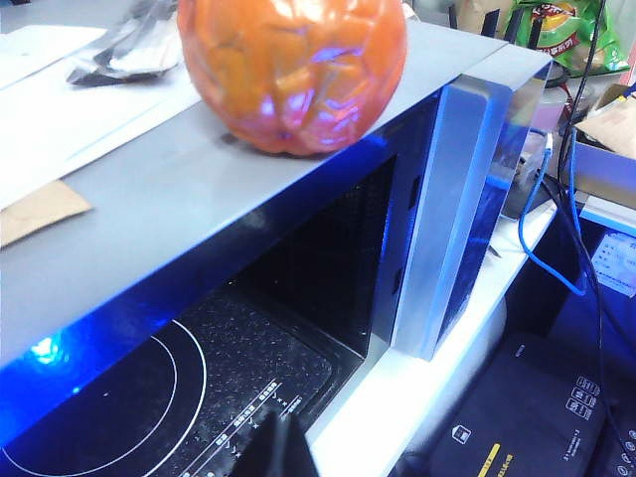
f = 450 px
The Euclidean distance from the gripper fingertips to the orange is 3.6 inches.
